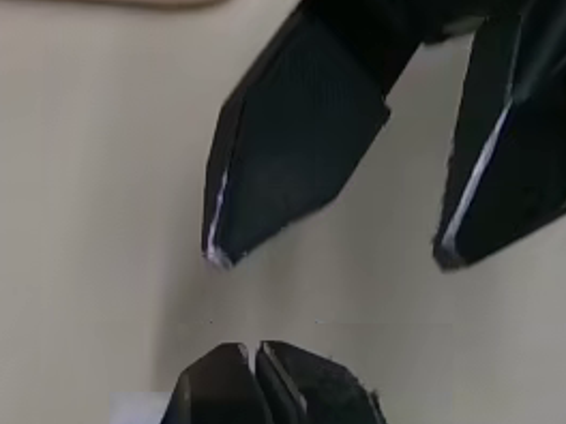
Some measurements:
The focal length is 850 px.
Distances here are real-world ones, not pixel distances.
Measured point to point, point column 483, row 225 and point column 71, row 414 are 0.132 m apart.
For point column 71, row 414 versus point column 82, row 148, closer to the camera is point column 71, row 414.
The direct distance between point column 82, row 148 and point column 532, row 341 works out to 0.154 m.
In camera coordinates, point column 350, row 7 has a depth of 0.169 m.
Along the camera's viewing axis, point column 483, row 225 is 0.100 m out.
